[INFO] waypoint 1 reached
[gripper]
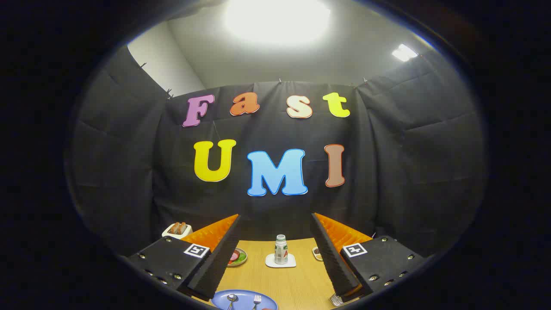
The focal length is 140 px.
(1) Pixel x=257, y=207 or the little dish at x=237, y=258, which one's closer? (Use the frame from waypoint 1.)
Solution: the little dish at x=237, y=258
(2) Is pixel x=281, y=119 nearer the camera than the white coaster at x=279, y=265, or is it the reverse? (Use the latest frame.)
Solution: the white coaster at x=279, y=265
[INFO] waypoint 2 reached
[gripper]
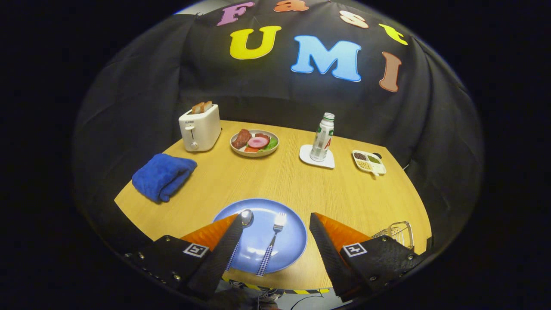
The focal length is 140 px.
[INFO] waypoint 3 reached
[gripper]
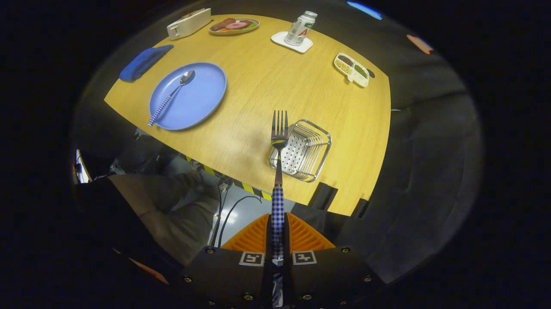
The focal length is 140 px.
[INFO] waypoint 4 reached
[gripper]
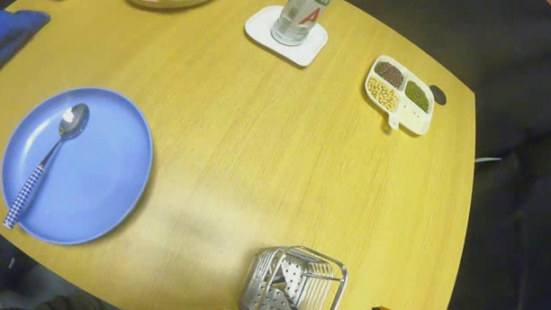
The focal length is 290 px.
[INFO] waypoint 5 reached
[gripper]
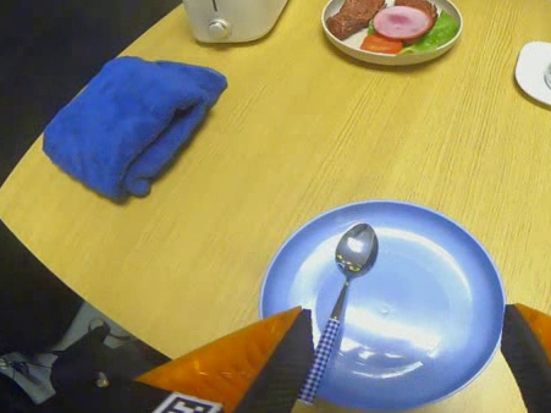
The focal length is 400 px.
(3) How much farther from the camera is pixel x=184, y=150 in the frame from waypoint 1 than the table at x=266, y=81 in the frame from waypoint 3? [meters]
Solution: 0.481 m
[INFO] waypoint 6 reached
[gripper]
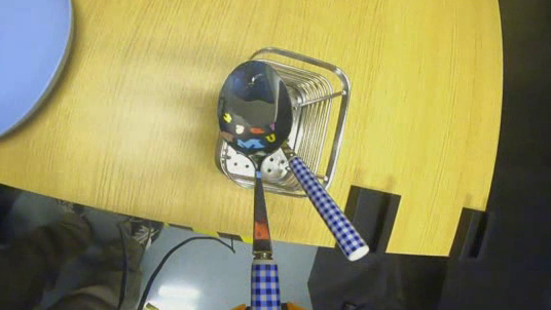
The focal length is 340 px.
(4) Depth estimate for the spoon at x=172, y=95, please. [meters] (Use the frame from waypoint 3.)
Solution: 0.238 m
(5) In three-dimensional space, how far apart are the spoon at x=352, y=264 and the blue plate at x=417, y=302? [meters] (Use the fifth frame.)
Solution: 0.067 m
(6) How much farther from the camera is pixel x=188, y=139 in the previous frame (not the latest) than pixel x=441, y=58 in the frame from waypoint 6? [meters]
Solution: 0.085 m
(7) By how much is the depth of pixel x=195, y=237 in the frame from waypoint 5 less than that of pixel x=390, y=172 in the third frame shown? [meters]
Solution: 0.112 m
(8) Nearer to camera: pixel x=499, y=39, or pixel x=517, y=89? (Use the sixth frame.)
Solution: pixel x=499, y=39
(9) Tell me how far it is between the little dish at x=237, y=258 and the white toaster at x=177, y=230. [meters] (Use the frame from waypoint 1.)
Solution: 0.321 m
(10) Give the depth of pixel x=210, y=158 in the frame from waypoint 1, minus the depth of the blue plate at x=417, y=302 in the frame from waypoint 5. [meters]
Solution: 0.472 m
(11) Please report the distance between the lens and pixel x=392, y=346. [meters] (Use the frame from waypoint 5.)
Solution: 0.303 m
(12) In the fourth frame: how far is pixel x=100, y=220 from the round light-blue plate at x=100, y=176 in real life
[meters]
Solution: 0.060 m
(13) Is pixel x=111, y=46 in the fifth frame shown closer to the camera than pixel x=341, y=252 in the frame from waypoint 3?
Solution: no
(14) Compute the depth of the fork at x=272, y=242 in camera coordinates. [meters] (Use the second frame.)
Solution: 0.242 m
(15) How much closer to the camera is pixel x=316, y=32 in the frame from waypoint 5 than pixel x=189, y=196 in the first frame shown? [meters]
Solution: 0.235 m
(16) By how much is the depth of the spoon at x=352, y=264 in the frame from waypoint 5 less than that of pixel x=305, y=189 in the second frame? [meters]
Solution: 0.059 m
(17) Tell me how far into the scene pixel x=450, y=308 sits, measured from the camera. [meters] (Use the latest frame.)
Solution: 0.585 m
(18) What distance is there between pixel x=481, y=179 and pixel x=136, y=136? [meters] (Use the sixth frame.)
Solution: 0.426 m
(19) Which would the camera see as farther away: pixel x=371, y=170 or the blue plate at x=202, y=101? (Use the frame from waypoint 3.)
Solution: pixel x=371, y=170
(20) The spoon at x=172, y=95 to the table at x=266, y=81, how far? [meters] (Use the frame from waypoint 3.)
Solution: 0.248 m
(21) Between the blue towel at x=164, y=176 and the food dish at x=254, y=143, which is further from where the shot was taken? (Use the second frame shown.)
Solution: the food dish
